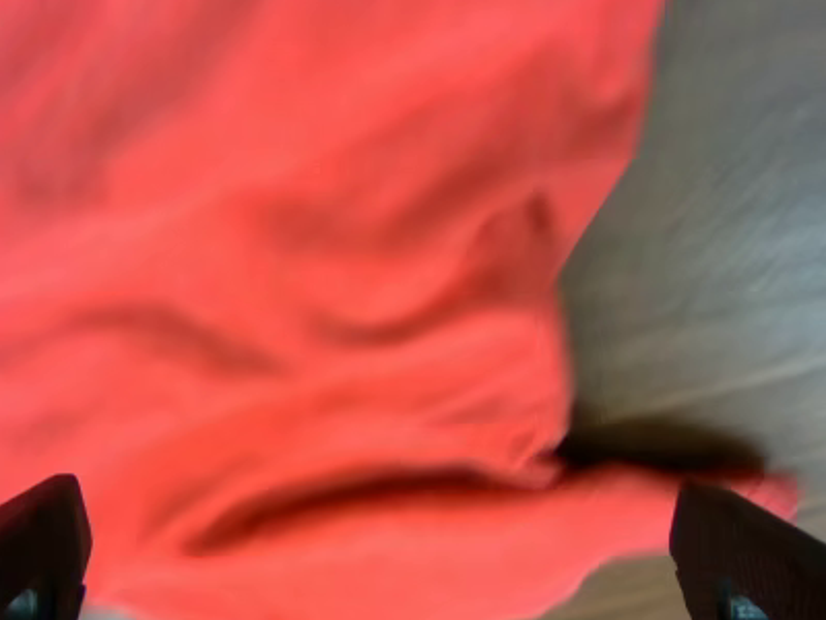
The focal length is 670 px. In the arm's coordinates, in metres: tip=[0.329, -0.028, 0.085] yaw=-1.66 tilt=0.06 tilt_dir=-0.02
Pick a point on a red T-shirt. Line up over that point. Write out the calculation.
Red T-shirt: at (186, 145)
Spot straight below the gripper: (397, 269)
Gap right in the image ≈ -0.055 m
Gap up in the image ≈ 0.033 m
Image right, in the arm's axes = (cos(yaw), sin(yaw)) = (cos(-1.66), sin(-1.66)) = (-0.089, -0.996)
Image up, in the arm's axes = (-sin(yaw), cos(yaw)) = (0.996, -0.089)
Move = gap right · image right + gap up · image up = -0.055 · (-0.089, -0.996) + 0.033 · (0.996, -0.089) = (0.038, 0.052) m
New position = tip + move = (0.329, -0.028) + (0.038, 0.052) = (0.367, 0.024) m
Length of the move = √(0.038² + 0.052²) = 0.064 m
Lined up already (within 0.02 m)? 0.064 ≥ 0.02, so no
